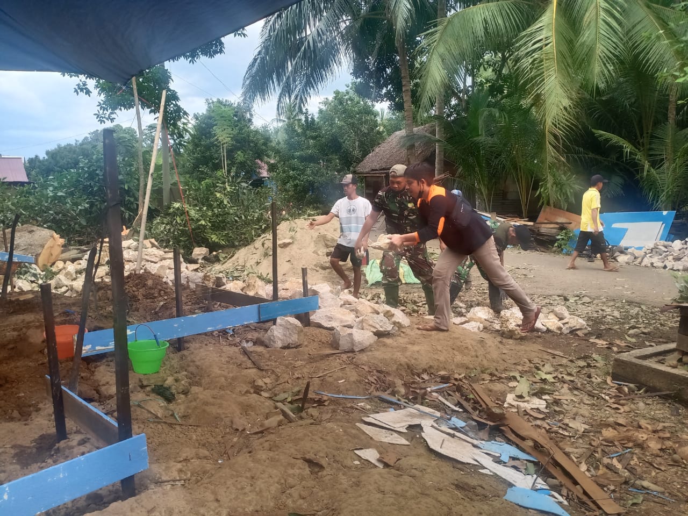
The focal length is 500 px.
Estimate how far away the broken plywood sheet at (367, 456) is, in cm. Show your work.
Opposite edges: (354, 450), (384, 466)
Actual size ≈ 19.2 cm
Size in the image = √((384 − 354)² + (466 − 450)²) = 34 px
Distance = focal length × actual size / size in the image = 500 × 19.2 / 34 = 282.4 cm
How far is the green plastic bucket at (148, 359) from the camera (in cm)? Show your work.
Opposite edges: (127, 345), (168, 345)
Actual size ≈ 29.9 cm
Size in the image = 168 − 127 = 41 px
Distance = focal length × actual size / size in the image = 500 × 29.9 / 41 = 364.6 cm
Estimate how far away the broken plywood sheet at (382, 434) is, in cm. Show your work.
Opposite edges: (360, 429), (408, 441)
Actual size ≈ 30.7 cm
Size in the image = √((408 − 360)² + (441 − 429)²) = 49 px
Distance = focal length × actual size / size in the image = 500 × 30.7 / 49 = 313.3 cm
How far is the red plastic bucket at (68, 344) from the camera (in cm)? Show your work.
Opposite edges: (66, 324), (66, 360)
Actual size ≈ 28.3 cm
Size in the image = 360 − 324 = 36 px
Distance = focal length × actual size / size in the image = 500 × 28.3 / 36 = 393.1 cm
